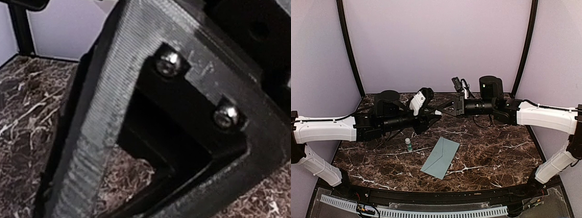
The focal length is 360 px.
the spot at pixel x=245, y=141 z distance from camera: 9.4 cm
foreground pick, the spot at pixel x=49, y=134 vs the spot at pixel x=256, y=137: The spot at pixel x=256, y=137
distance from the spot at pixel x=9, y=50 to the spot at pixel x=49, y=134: 36.2 cm
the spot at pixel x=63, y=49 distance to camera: 84.6 cm
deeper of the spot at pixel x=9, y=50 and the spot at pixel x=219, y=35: The spot at pixel x=9, y=50
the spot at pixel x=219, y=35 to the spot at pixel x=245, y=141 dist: 2.9 cm
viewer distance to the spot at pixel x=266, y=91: 9.8 cm
